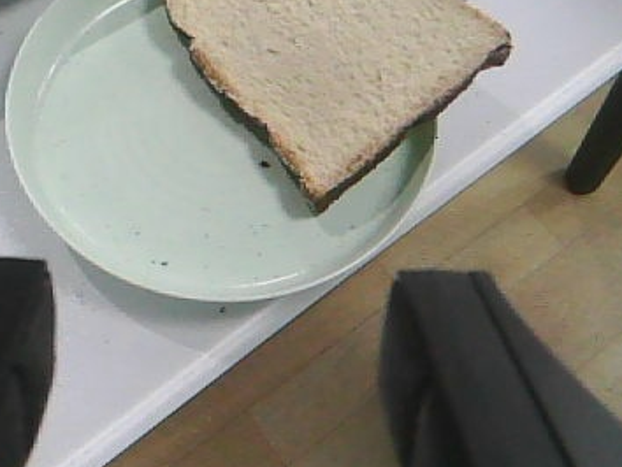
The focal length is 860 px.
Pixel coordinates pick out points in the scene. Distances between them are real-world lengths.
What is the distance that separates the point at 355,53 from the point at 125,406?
175 millimetres

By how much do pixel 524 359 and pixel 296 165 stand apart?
0.265m

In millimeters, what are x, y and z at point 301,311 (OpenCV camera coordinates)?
(-4, 30, 347)

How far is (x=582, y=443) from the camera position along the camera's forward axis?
8.5 cm

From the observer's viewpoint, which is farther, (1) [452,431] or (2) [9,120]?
(2) [9,120]

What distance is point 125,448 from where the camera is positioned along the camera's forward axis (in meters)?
0.328

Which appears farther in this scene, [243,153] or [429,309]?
[243,153]

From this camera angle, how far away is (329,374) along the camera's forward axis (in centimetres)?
114.4

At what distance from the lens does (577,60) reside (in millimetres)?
421

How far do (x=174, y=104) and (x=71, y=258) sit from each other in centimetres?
8.4

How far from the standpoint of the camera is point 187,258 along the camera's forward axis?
34.8 centimetres

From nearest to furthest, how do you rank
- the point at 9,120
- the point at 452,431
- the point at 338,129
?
the point at 452,431 < the point at 9,120 < the point at 338,129

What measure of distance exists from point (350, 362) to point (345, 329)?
0.044m

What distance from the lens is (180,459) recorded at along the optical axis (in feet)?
3.538

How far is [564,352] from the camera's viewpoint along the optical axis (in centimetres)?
123.4

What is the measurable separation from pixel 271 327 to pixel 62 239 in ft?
0.304

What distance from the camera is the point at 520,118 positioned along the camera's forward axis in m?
0.406

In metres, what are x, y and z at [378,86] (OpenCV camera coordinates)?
(0.029, -0.063, 0.368)

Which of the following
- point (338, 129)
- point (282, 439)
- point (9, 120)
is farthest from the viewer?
point (282, 439)

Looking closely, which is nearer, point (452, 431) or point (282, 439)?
point (452, 431)

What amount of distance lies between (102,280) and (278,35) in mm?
135

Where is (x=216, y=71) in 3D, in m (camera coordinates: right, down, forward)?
(-0.041, -0.071, 0.371)

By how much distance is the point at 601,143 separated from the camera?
46.99 inches
